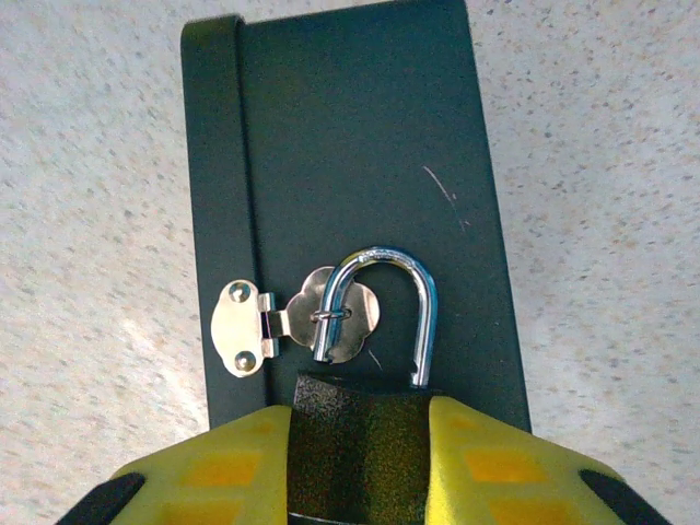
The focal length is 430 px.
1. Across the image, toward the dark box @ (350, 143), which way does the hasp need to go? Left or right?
Right
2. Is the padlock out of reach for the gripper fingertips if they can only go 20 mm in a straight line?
No
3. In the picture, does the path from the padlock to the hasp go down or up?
Up
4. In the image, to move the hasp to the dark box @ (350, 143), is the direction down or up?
Up
